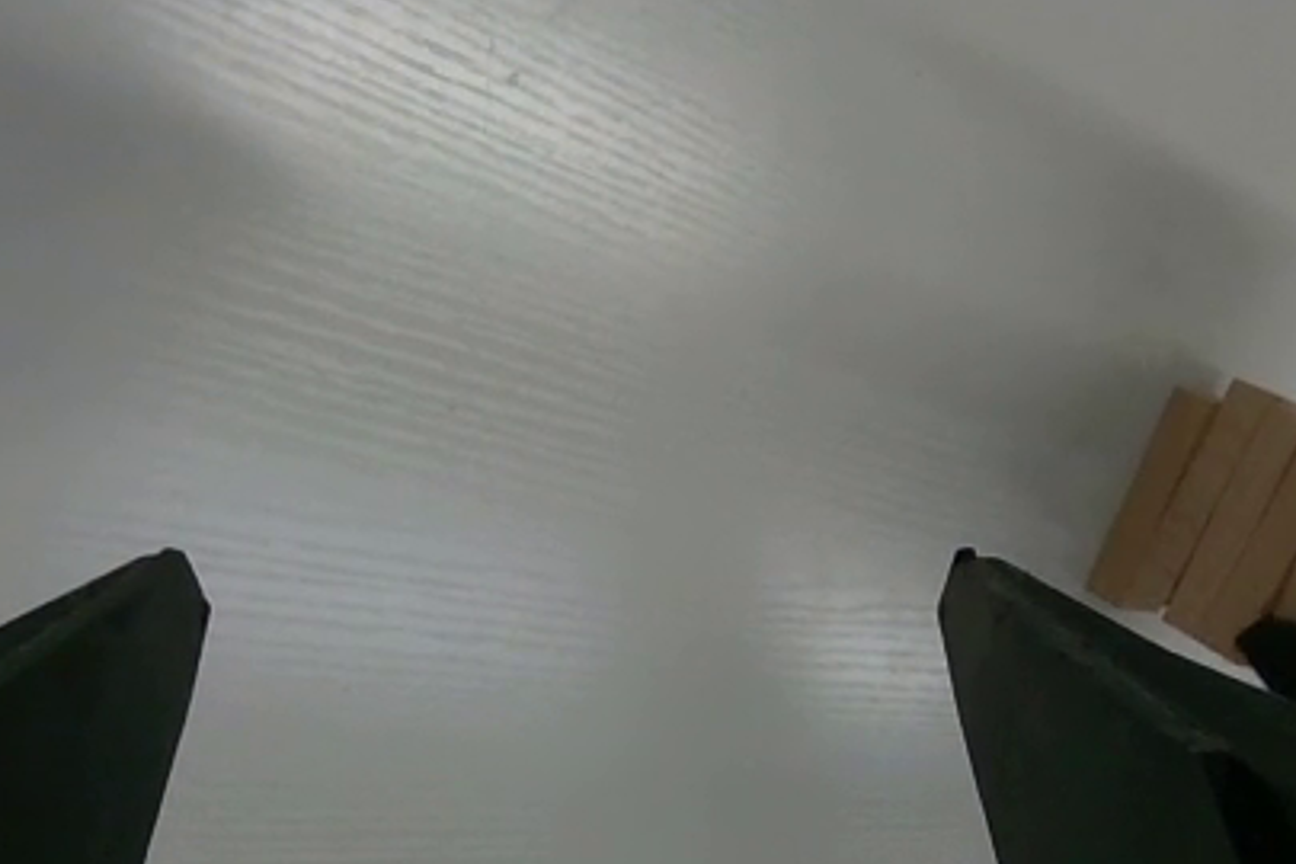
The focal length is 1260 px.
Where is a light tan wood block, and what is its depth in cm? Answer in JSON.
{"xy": [1281, 430], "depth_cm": 37.6}
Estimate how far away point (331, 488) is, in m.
0.269
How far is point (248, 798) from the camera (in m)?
0.289
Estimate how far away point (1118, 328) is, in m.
0.376
